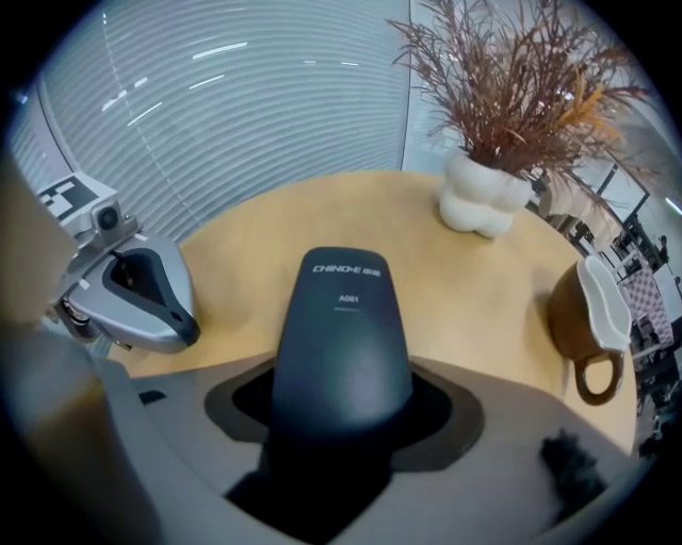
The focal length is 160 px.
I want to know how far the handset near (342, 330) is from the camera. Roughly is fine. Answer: Around 70 mm.
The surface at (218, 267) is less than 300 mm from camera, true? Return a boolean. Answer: True
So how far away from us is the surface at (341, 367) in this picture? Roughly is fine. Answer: Close to 61 mm.
